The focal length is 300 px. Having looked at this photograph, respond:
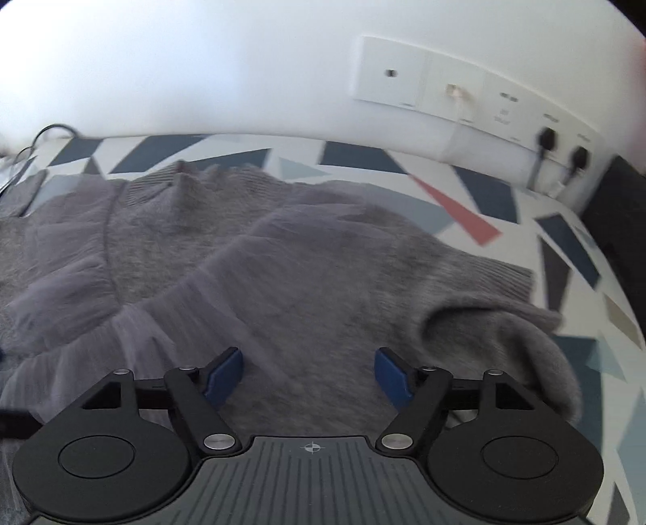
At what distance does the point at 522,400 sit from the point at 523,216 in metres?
0.347

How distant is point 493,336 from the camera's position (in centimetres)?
14.4

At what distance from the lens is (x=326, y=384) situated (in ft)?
0.515

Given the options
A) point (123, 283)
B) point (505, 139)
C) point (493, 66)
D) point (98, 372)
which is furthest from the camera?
point (505, 139)

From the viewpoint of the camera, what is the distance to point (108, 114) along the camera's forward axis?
0.352 metres

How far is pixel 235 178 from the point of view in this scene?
0.282 m

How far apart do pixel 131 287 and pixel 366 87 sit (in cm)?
34.7

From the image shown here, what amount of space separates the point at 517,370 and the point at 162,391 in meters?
0.179

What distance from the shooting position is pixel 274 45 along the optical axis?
0.290 meters

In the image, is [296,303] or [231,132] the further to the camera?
[231,132]

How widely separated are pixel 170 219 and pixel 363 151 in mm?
256

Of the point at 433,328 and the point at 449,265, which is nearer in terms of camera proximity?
the point at 433,328

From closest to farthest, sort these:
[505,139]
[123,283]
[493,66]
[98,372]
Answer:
[98,372], [123,283], [493,66], [505,139]

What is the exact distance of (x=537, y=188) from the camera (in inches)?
14.93

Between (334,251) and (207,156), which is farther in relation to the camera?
(207,156)

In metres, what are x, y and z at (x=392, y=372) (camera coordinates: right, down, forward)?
(0.032, 0.033, 0.108)

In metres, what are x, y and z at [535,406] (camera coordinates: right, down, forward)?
(0.062, 0.034, 0.061)

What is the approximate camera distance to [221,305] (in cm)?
18.4

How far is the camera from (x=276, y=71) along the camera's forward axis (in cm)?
31.5

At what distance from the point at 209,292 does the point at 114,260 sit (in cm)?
9.3

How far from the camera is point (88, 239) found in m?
0.216

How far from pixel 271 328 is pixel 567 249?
37.6 centimetres

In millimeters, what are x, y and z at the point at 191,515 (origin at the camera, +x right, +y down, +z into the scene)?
(-19, 39, 36)
